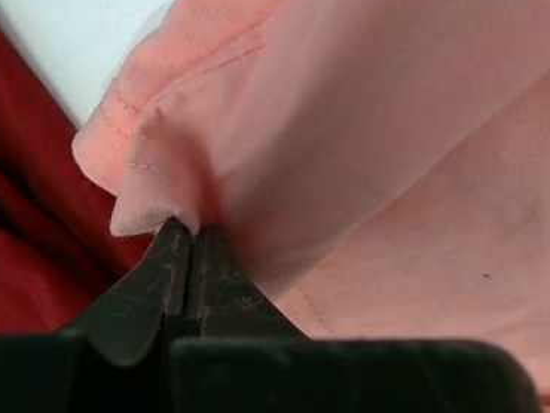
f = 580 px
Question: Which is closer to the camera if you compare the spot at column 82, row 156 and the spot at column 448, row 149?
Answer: The nearer one is the spot at column 448, row 149.

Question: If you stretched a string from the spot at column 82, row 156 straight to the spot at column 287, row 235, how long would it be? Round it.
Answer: That's roughly 7 centimeters.

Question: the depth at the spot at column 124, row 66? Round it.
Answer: 15 centimeters.

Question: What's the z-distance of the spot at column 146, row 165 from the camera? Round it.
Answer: Maybe 14 centimeters.

